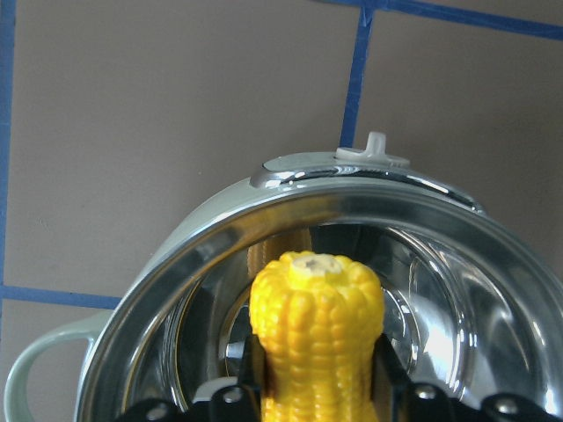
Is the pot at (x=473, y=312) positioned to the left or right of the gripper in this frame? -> right
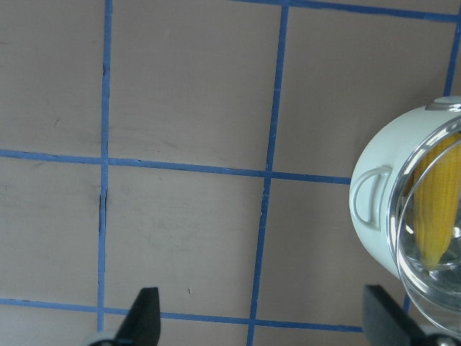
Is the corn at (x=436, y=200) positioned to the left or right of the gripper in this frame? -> right
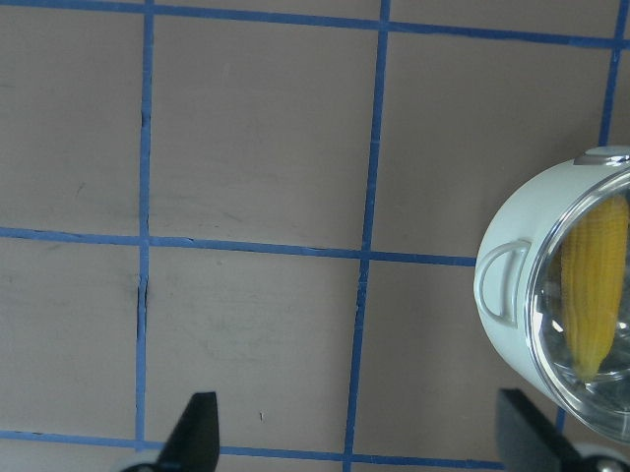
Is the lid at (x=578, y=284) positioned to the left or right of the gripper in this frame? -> right
